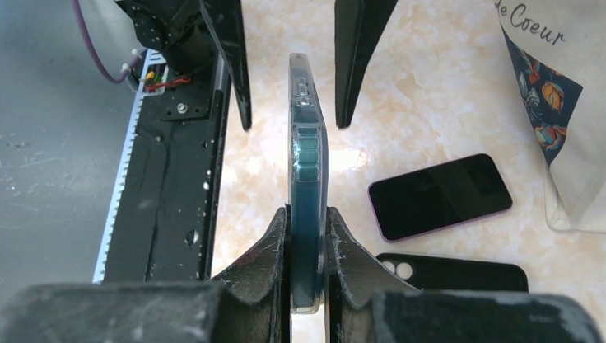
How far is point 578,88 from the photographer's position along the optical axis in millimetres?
267

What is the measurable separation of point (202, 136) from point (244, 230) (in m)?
0.145

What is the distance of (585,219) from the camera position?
32.7 centimetres

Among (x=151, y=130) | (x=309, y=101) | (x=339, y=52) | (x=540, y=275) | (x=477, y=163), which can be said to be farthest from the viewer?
(x=151, y=130)

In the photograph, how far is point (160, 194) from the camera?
45.1 centimetres

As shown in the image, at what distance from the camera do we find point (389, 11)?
6.31 inches

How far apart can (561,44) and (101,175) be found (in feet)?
1.717

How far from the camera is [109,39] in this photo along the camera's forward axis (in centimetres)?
58.6

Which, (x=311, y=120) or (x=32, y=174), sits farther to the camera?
(x=32, y=174)

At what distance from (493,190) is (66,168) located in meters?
0.541

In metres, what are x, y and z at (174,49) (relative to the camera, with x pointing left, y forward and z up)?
(0.167, 0.468, 0.158)

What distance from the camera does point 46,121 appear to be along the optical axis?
53.4 centimetres

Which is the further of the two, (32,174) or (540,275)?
(32,174)

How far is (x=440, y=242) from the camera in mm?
373

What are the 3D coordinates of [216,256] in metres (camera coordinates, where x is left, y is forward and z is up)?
(0.099, 0.413, -0.097)

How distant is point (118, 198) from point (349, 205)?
292mm

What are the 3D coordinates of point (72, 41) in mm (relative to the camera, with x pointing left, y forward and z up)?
(378, 598, 214)

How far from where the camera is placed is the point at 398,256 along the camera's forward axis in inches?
14.55

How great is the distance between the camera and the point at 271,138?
46.4cm

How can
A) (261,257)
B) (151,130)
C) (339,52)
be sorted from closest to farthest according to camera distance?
(261,257)
(339,52)
(151,130)

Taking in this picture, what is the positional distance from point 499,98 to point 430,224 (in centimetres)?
18.9

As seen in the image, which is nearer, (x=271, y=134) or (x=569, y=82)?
(x=569, y=82)

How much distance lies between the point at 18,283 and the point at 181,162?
0.763ft
